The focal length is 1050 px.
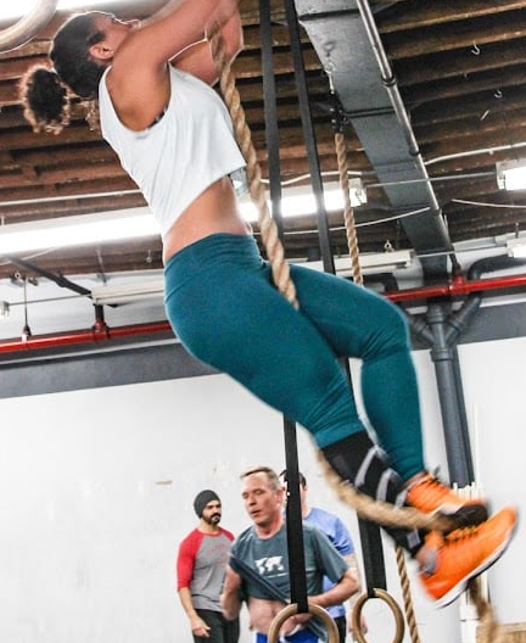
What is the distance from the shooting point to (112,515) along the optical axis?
8.87 metres

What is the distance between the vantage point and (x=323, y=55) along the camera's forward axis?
466 cm

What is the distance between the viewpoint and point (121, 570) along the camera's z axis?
28.7 ft

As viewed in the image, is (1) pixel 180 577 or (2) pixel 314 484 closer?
(1) pixel 180 577

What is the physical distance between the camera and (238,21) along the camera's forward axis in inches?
92.7

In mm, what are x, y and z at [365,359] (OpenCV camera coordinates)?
(205, 76, 2092)

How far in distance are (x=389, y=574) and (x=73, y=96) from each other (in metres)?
7.31

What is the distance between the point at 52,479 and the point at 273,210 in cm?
714

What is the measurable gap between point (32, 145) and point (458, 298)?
4.12m

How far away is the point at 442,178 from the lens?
21.9 ft

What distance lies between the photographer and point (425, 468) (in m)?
2.05

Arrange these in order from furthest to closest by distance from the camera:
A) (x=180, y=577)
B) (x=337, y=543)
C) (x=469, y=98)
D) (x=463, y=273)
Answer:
(x=463, y=273), (x=180, y=577), (x=469, y=98), (x=337, y=543)

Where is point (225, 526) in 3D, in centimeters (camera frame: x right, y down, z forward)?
(-31, 170, 872)

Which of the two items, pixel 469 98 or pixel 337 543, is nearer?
pixel 337 543

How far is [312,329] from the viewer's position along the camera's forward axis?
2033mm

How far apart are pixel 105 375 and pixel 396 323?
7268 millimetres

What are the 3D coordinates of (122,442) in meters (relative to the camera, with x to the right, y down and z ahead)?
(-1.21, 1.04, 9.00)

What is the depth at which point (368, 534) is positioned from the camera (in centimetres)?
314

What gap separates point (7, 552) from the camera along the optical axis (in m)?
8.94

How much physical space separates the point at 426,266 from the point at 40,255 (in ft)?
10.4

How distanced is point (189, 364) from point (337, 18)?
5.09m

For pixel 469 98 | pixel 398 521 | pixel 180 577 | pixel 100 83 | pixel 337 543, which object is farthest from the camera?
pixel 180 577

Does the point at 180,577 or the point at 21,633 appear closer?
the point at 180,577
